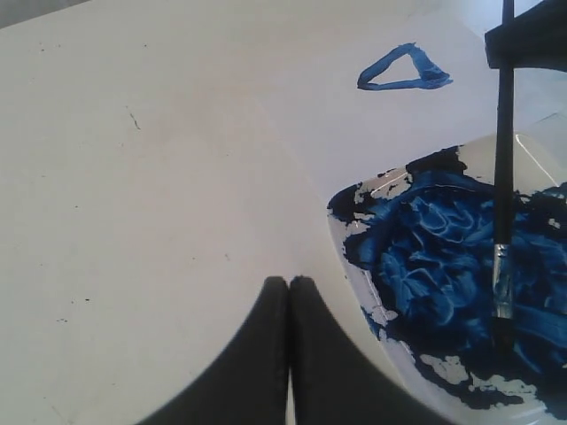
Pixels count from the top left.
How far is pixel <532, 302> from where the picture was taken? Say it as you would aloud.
Three hundred fifty-three millimetres
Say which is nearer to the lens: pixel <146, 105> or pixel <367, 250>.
Pixel <367, 250>
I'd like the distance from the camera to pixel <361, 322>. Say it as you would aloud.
Three hundred forty-eight millimetres
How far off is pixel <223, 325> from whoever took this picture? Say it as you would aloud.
Three hundred fifty-seven millimetres
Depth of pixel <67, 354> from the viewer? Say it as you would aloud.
Three hundred forty-six millimetres
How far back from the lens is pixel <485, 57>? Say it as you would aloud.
Five hundred thirty-seven millimetres
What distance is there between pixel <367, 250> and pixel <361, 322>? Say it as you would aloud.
Sixty-four millimetres
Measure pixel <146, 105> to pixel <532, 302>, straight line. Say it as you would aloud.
Four hundred thirty millimetres
